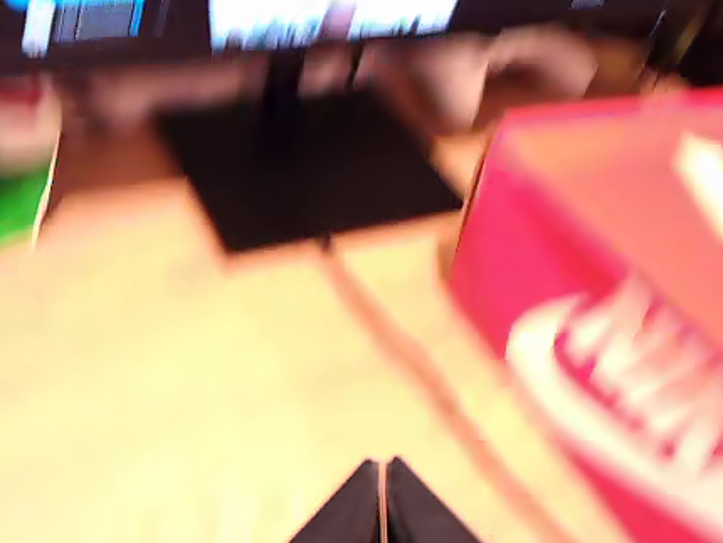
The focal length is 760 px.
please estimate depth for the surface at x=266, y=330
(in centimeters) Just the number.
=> 43.2
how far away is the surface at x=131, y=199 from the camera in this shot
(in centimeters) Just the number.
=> 51.0
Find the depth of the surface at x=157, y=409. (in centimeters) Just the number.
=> 38.1
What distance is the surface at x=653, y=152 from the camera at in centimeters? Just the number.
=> 40.7
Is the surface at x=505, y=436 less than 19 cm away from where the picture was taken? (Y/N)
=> N
